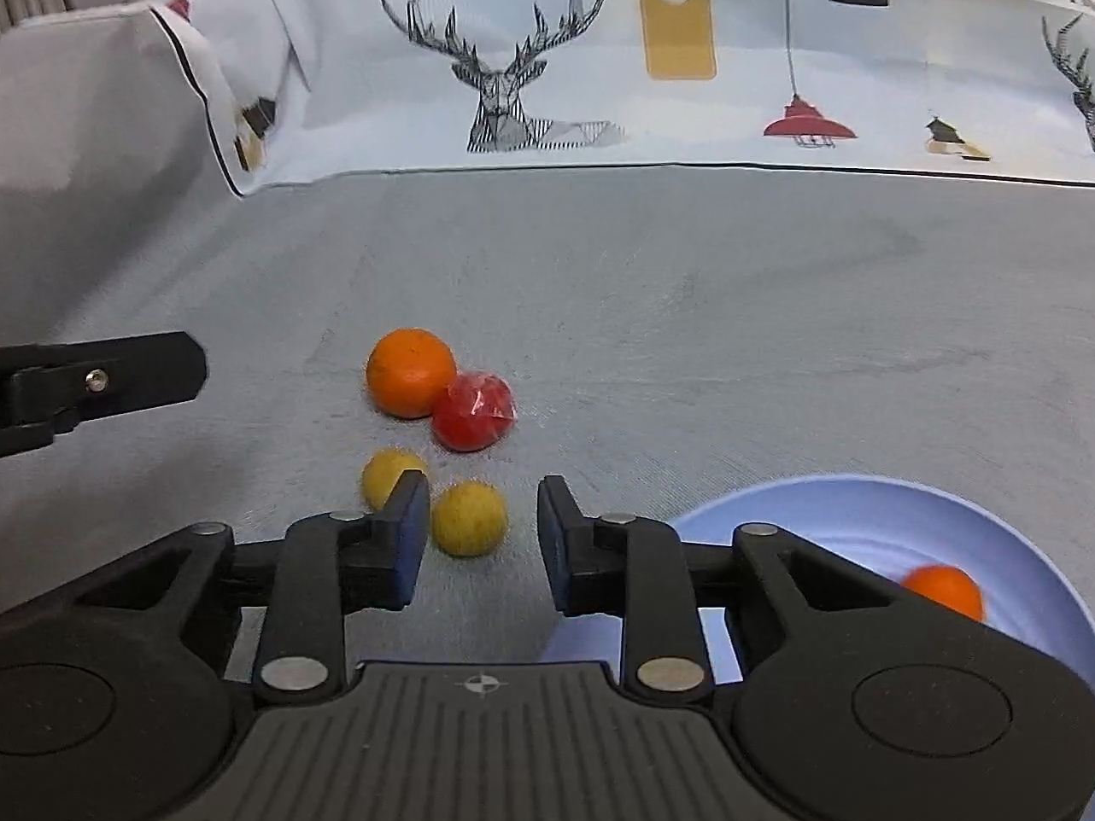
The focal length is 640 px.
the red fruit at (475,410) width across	2.8 cm
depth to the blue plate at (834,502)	19.0 cm
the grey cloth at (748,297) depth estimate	31.1 cm
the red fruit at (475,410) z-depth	24.9 cm
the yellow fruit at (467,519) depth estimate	21.6 cm
